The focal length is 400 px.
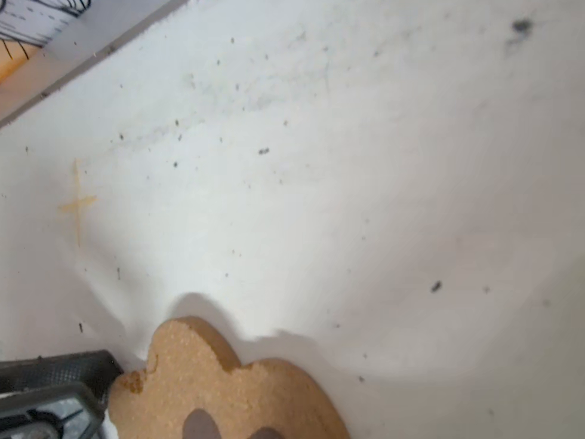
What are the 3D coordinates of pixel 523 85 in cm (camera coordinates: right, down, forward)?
(4.3, -2.3, 7.9)

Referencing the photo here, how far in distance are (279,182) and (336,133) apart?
2.0 cm

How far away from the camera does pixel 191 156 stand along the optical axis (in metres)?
0.14

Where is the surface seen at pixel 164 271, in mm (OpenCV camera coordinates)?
(-46, 18, 141)

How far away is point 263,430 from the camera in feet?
0.33

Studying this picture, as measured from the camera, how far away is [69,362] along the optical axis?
148mm

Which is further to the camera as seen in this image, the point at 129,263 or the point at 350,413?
the point at 129,263

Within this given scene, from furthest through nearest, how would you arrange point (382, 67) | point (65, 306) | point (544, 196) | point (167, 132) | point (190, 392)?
point (65, 306) → point (167, 132) → point (190, 392) → point (382, 67) → point (544, 196)

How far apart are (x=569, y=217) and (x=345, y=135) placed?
0.164 feet

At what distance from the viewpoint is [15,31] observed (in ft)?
0.78

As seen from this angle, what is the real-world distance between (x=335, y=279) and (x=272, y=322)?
2.3cm

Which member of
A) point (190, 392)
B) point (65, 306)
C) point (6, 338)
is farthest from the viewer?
point (6, 338)

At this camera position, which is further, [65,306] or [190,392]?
[65,306]

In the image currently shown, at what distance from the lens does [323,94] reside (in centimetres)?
10.6

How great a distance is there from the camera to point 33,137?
21.1 cm

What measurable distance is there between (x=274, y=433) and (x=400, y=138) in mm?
74

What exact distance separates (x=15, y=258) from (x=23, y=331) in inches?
1.53

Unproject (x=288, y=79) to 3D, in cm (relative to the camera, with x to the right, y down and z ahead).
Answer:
(-0.1, -3.4, 11.3)

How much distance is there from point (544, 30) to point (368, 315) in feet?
0.20

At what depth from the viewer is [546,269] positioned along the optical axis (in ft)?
0.24

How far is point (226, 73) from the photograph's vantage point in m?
0.13

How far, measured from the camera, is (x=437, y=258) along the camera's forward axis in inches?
3.35
